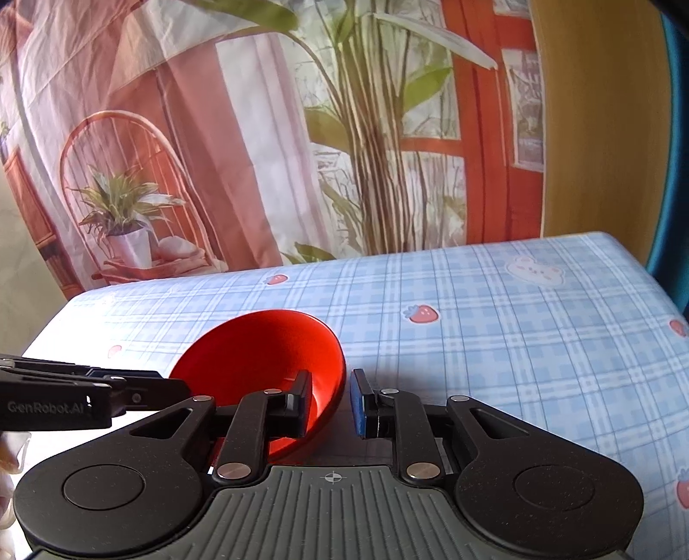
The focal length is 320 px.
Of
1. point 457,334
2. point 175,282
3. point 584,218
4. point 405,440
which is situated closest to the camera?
point 405,440

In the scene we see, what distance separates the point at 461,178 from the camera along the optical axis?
0.355m

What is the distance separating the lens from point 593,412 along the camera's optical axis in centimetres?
15.6

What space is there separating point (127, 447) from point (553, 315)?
301 millimetres

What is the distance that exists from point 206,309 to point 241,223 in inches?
7.31

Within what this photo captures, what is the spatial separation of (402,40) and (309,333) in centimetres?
33.4

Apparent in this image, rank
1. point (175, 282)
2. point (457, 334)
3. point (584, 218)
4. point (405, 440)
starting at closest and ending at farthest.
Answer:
point (405, 440), point (457, 334), point (584, 218), point (175, 282)

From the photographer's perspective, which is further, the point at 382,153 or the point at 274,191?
the point at 274,191

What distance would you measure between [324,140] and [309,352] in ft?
0.973

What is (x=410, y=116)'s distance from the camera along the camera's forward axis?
0.331 metres

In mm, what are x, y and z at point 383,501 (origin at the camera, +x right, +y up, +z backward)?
(9, -35, -49)

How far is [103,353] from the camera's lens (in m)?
0.344

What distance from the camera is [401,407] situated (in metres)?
0.085

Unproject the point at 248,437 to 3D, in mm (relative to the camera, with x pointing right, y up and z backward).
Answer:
(-19, -32, -69)

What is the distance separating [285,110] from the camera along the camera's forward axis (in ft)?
1.193

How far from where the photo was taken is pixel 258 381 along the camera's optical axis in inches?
8.64

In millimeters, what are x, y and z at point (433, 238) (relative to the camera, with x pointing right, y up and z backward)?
(144, 86, -427)

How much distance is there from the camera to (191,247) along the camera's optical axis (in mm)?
551

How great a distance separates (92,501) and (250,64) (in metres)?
0.448

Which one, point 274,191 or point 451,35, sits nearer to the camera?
point 451,35

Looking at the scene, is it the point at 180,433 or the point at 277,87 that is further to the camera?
the point at 277,87

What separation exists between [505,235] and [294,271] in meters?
0.281

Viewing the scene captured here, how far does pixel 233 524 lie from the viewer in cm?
4.2
